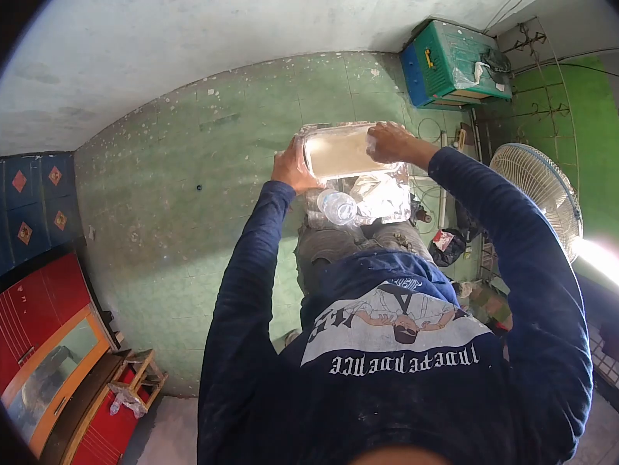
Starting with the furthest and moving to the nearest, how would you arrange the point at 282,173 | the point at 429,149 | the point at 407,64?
the point at 407,64
the point at 282,173
the point at 429,149

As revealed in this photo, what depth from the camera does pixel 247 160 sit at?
1.26 metres

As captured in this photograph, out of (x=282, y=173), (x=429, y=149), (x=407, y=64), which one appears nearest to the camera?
(x=429, y=149)

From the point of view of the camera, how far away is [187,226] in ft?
4.36

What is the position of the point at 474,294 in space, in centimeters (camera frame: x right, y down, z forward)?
(124.0, 46.6, 144.4)

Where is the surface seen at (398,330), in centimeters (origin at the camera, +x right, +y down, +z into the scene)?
(9.6, 10.7, 23.2)

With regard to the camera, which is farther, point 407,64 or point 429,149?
point 407,64

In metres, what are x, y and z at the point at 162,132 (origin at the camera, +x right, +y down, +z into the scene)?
(-0.950, -0.637, 1.219)

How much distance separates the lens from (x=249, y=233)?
0.41 metres

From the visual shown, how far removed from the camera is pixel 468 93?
0.87 m

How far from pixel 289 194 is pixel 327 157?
22.9 cm

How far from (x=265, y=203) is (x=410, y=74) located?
4.083 feet

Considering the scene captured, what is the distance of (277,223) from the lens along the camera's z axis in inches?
17.05

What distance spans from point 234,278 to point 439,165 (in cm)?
37.1

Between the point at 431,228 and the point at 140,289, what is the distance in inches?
80.04

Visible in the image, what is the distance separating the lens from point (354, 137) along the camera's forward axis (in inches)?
22.55

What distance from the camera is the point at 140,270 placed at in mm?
1333

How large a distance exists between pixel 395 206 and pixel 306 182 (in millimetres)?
296

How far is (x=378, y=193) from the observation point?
58.7 centimetres

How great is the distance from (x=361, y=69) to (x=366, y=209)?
1.05 meters

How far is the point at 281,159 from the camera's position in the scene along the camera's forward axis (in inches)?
18.65
